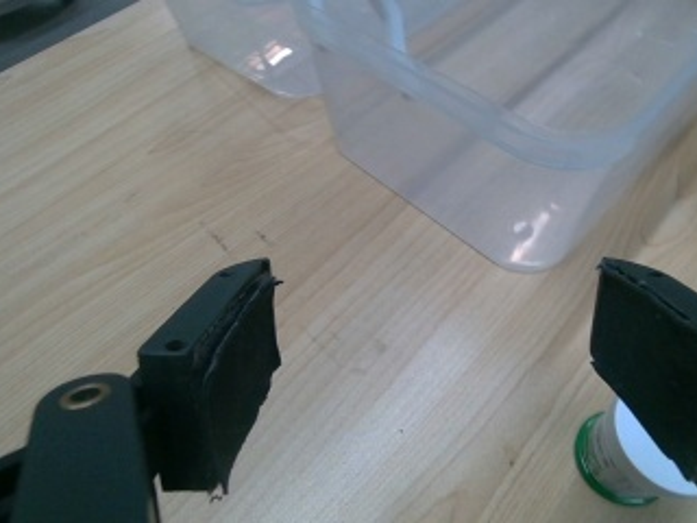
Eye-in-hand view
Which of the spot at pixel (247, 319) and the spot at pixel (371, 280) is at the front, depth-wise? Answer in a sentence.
Comparing the spot at pixel (247, 319) with the spot at pixel (371, 280), the nearer to the camera is the spot at pixel (247, 319).
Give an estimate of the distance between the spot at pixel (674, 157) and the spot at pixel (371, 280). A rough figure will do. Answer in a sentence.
The distance of the spot at pixel (674, 157) from the spot at pixel (371, 280) is about 21 cm.
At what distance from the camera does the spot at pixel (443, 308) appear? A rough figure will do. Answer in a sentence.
The spot at pixel (443, 308) sits 25 cm from the camera.
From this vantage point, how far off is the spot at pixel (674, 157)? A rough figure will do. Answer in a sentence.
Along the camera's viewing axis, the spot at pixel (674, 157) is 28 cm out.
